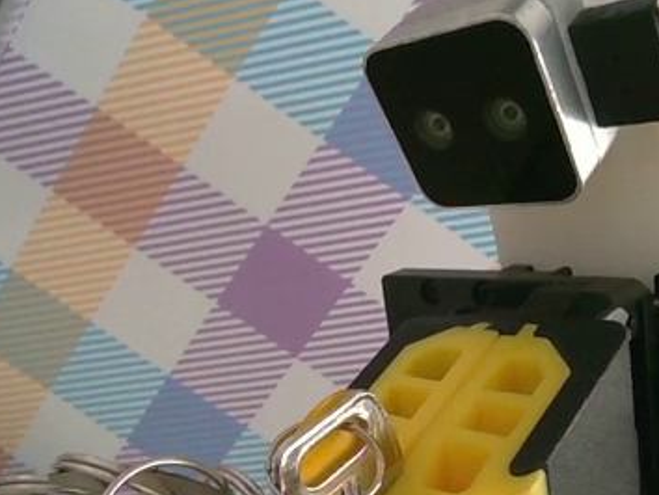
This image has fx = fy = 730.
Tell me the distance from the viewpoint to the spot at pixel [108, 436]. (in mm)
712

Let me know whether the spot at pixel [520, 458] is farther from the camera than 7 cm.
yes

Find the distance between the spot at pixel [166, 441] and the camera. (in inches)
27.7

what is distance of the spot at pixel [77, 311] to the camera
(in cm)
68.6

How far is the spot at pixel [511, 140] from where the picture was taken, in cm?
14.9

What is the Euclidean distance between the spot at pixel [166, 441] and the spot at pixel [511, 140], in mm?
625

